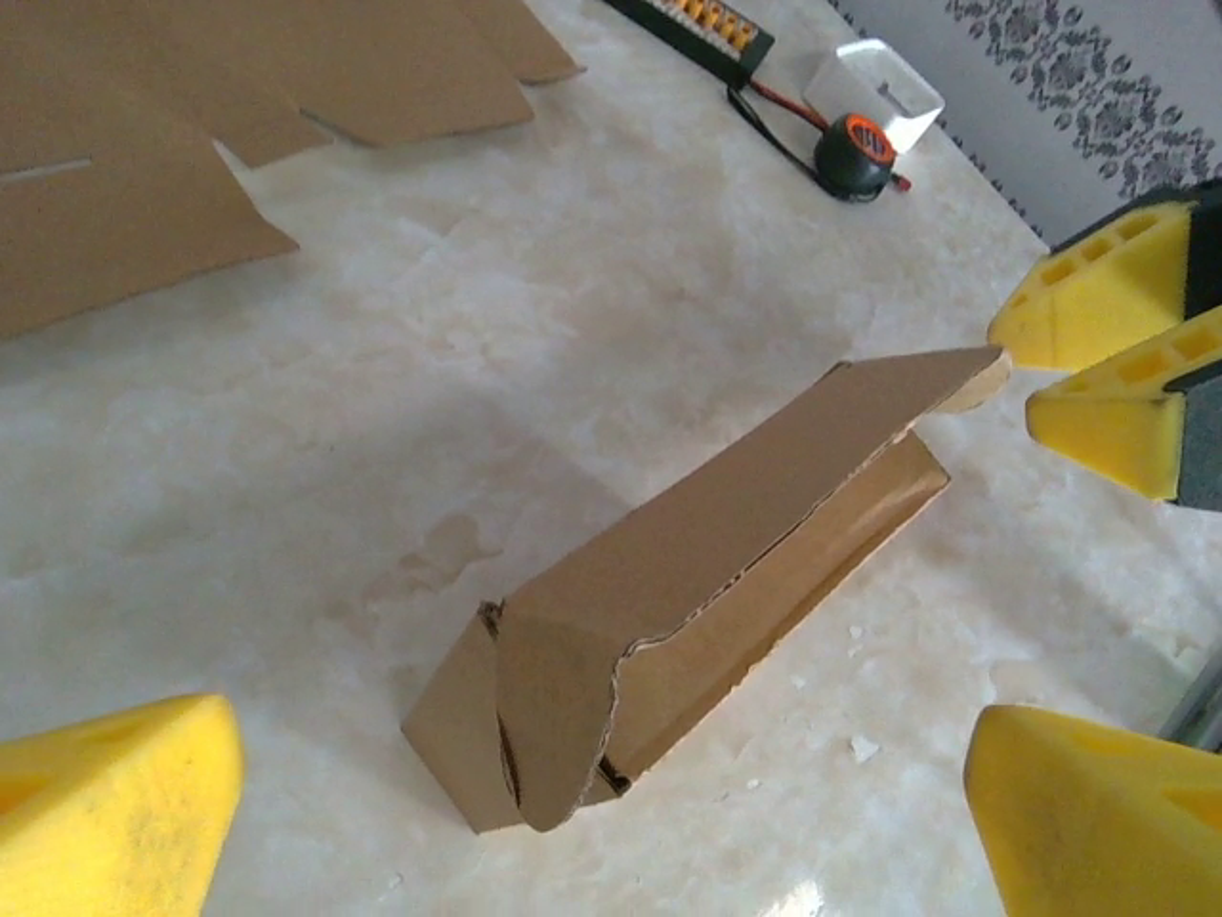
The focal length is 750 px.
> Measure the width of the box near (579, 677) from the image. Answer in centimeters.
4.7 cm
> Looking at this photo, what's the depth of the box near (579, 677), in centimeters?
14.1 cm
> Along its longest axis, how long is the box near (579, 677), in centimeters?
20.3 cm
